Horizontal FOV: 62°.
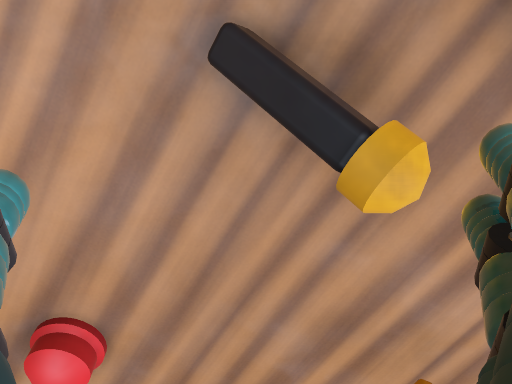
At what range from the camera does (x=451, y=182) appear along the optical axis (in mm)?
244

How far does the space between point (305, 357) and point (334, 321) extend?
4.1cm

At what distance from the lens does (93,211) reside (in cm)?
25.3

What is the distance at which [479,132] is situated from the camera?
229 millimetres

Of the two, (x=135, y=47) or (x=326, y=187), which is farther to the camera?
(x=326, y=187)

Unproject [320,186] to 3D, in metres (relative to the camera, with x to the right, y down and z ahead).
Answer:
(0.037, -0.003, 0.245)

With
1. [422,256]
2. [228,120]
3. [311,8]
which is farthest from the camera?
[422,256]

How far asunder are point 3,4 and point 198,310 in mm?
208

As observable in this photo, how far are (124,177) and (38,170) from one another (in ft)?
0.16

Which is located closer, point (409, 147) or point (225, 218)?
point (409, 147)

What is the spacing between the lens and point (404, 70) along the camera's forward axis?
0.21 m

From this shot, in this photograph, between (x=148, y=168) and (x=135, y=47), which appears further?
(x=148, y=168)

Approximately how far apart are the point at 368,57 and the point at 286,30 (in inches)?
1.68

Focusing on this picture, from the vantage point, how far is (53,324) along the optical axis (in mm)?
290

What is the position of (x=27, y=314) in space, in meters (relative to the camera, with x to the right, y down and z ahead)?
(-0.158, 0.084, 0.294)

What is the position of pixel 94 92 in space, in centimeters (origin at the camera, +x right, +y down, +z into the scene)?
(-8.3, -5.1, 21.8)

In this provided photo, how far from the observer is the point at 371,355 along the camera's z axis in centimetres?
31.5

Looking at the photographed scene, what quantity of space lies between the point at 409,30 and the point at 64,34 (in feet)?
0.54

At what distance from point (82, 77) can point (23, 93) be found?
0.108 feet

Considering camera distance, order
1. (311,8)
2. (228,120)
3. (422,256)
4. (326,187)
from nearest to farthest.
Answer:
(311,8) < (228,120) < (326,187) < (422,256)

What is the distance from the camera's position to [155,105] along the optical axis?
22.1 cm

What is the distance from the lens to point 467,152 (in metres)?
0.23

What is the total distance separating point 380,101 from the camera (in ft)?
0.72
